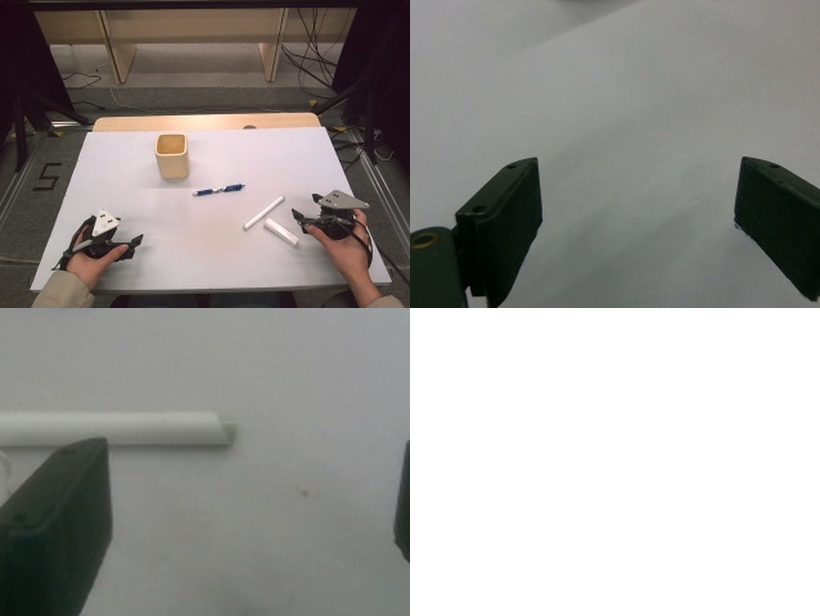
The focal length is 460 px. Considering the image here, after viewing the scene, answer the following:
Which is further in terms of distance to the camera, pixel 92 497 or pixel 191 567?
pixel 191 567

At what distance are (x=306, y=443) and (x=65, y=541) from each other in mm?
131

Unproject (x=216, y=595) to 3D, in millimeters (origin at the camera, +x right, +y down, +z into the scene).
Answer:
(4, 41, 144)

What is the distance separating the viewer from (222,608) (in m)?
0.14

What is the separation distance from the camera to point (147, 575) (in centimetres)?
14.6

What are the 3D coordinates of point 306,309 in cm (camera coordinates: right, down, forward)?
(5.5, -8.4, 24.3)

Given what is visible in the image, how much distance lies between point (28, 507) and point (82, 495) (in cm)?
1.2

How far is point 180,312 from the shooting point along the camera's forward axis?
230mm

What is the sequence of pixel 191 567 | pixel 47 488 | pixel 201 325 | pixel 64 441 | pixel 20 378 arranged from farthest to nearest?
pixel 201 325 → pixel 20 378 → pixel 64 441 → pixel 191 567 → pixel 47 488

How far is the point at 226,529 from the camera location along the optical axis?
0.16m

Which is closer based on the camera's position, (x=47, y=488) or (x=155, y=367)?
(x=47, y=488)

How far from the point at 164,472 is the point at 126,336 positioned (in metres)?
0.08

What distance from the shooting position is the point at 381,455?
7.29 inches

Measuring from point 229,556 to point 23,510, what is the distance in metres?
0.09

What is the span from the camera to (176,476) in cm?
17.0

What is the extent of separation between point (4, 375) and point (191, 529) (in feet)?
0.35

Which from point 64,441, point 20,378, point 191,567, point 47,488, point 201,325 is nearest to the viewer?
point 47,488

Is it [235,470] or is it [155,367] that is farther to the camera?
[155,367]

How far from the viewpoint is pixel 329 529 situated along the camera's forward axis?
0.532ft

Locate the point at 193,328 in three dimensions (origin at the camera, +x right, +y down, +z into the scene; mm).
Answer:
(-6, -67, 224)

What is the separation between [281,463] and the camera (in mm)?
178

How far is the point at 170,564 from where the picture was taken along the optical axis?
0.487ft

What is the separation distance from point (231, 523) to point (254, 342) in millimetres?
102
